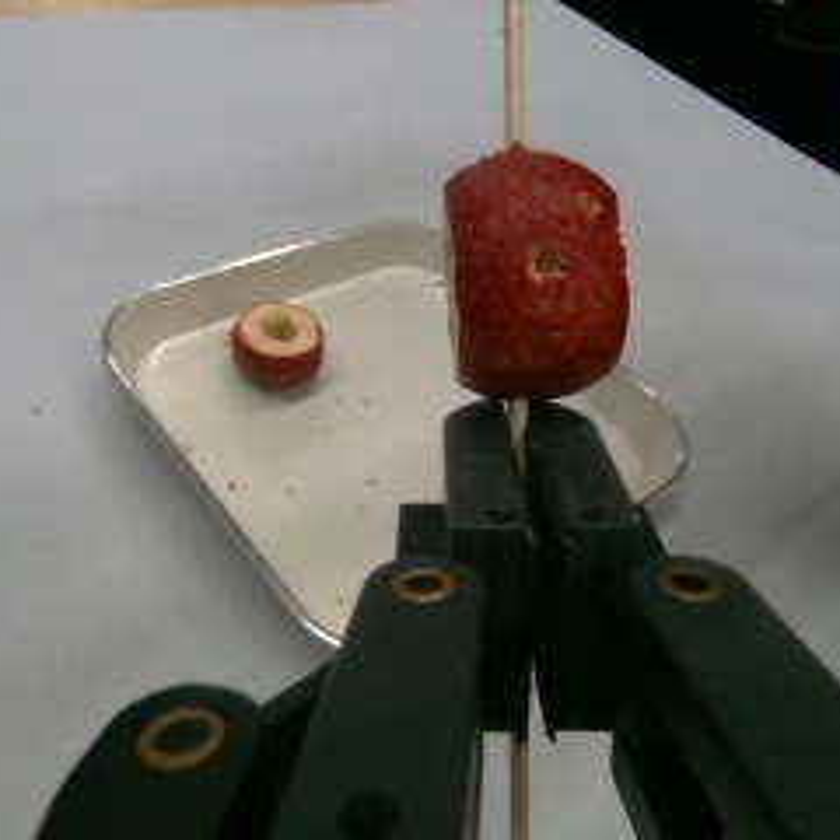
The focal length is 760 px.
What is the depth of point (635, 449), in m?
0.27
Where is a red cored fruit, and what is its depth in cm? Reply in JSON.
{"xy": [540, 288], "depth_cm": 8.8}
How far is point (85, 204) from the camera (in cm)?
29.6
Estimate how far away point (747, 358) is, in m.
0.33
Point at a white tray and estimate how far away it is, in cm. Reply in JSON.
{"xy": [306, 460], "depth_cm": 23.2}
